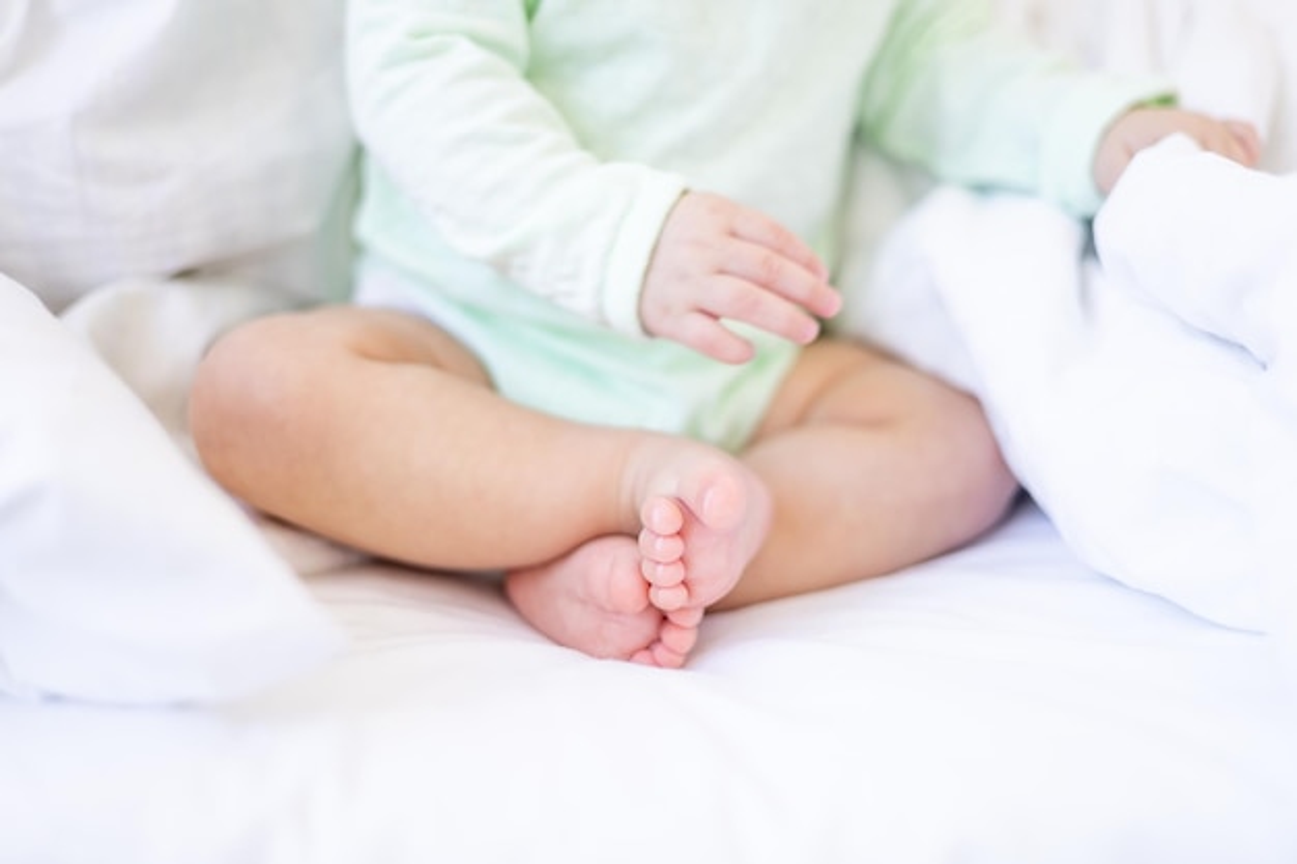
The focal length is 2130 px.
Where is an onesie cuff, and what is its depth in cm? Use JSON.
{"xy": [637, 249], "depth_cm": 74.9}
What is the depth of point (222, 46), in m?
0.83
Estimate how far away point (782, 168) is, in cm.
86.4
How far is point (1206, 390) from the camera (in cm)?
71.3
